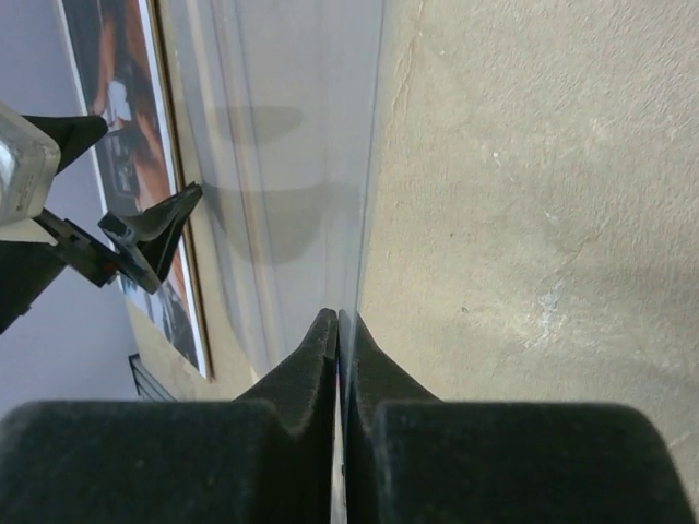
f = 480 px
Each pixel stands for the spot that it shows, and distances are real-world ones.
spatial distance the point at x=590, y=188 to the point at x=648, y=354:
0.050 meters.
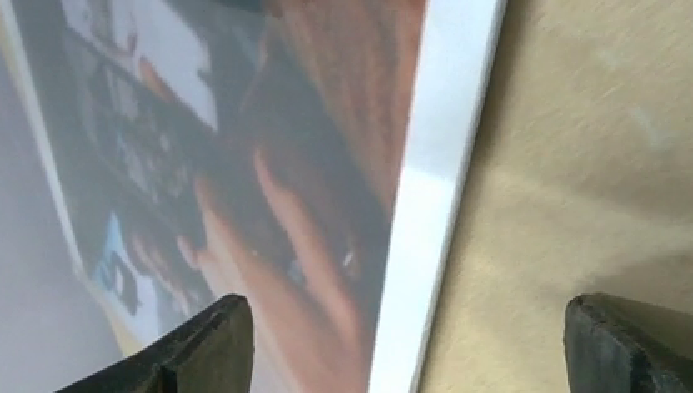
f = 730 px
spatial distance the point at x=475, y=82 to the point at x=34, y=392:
0.542 meters.
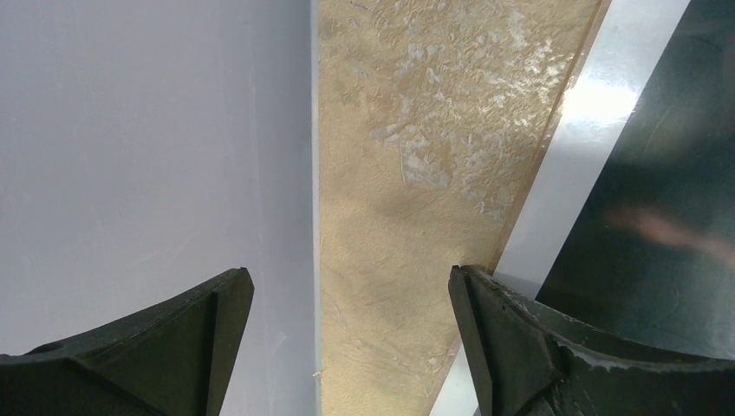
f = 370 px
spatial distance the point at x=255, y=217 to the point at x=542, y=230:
0.165 meters.
